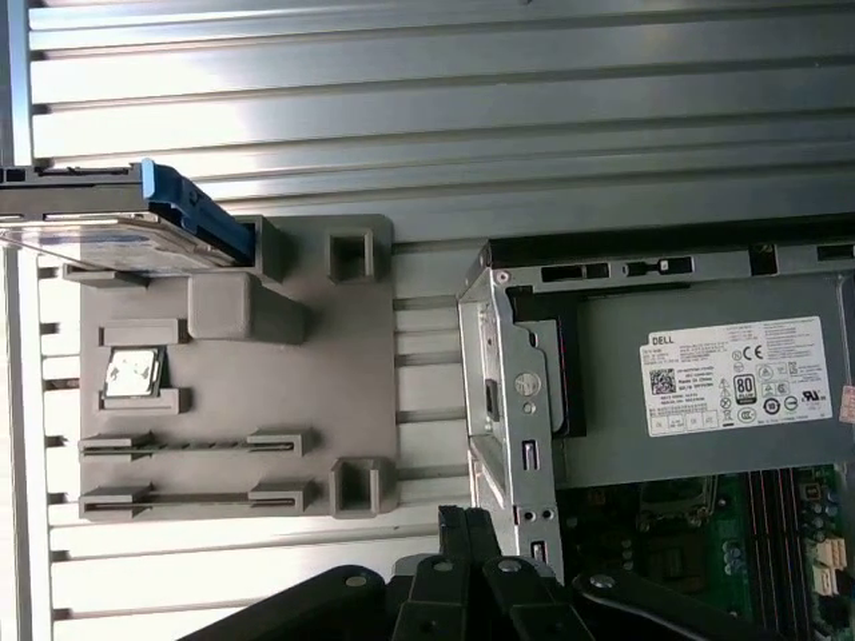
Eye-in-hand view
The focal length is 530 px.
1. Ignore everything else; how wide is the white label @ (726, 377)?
1.7 inches
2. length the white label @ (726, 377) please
3.0 inches
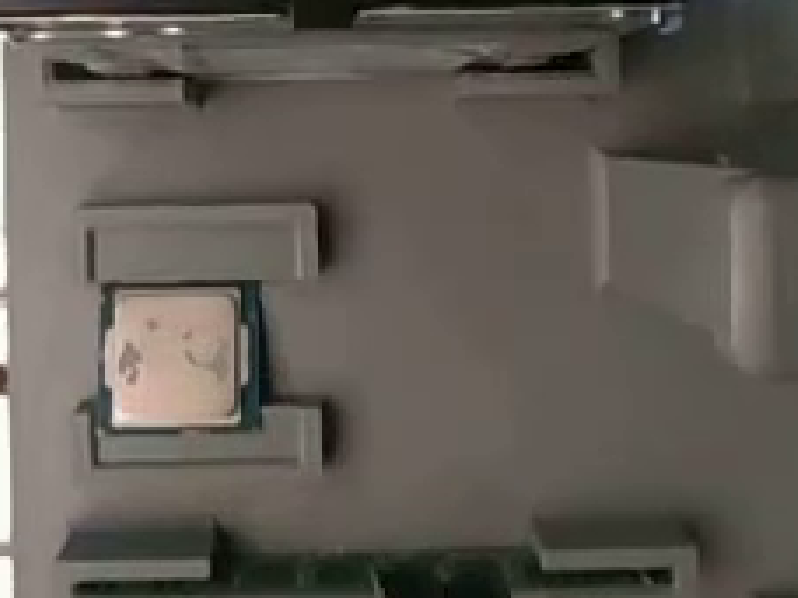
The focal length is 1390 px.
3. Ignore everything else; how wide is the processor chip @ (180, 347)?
1.3 inches
